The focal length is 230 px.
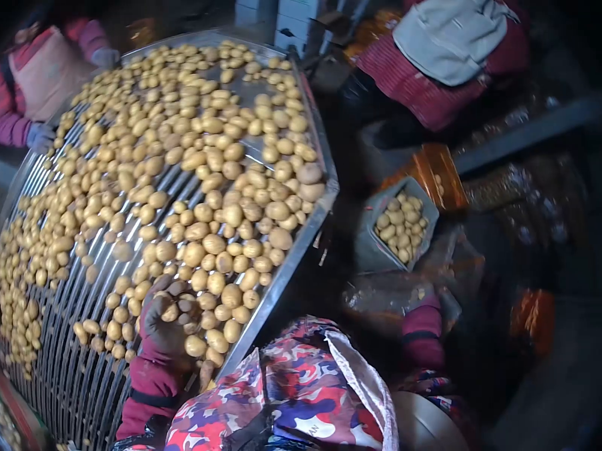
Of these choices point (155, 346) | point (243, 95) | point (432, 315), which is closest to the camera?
point (155, 346)

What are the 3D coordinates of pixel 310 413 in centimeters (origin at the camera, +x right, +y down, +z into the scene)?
(1.0, 14.8, 14.0)

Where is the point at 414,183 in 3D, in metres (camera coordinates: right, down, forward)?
(0.400, -0.156, 0.746)

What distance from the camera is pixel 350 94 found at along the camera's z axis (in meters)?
0.99

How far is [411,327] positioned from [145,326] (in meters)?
0.56

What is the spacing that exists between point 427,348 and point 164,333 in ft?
1.58

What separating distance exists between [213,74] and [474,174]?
179.0cm

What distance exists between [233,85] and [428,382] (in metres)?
0.82

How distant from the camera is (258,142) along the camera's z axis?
0.55 metres

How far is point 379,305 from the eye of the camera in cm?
92.1

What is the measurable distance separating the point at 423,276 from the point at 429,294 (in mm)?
428

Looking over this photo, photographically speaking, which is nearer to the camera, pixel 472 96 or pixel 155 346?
pixel 155 346

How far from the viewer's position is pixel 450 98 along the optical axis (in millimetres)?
646

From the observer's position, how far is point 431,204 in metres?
0.75

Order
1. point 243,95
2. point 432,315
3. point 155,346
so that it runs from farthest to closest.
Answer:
1. point 243,95
2. point 432,315
3. point 155,346

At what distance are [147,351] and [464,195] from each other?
3.885 feet

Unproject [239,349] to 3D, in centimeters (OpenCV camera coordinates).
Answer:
(-11.8, 23.5, 38.6)

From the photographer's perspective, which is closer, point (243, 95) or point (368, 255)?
point (243, 95)

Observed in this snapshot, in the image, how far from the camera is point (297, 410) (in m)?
0.14

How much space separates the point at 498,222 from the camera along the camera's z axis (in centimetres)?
124.1

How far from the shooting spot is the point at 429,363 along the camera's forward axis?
1.082 feet

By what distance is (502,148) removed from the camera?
99.0 centimetres
